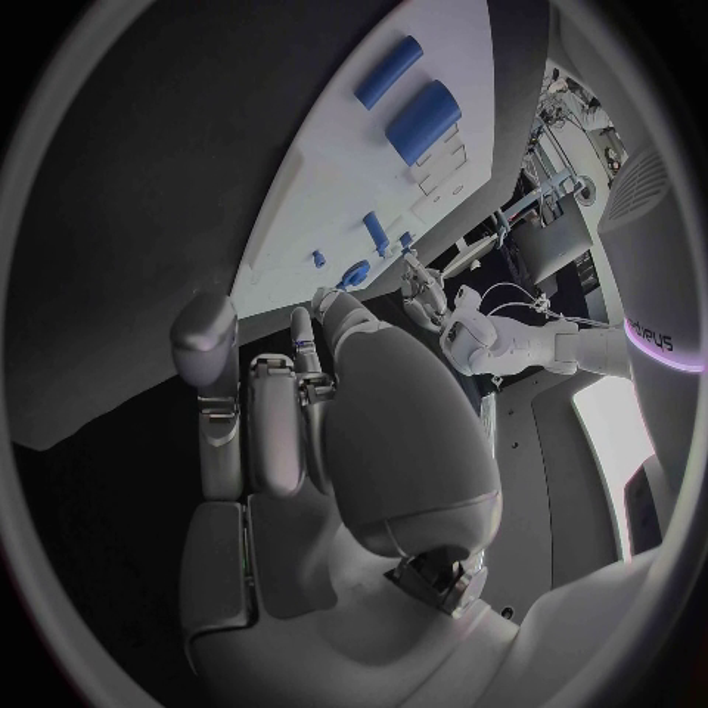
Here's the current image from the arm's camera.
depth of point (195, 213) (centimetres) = 10.6
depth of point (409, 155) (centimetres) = 12.7
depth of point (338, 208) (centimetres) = 17.5
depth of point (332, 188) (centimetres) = 14.8
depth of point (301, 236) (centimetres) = 18.0
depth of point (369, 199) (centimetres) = 19.2
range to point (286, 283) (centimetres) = 27.2
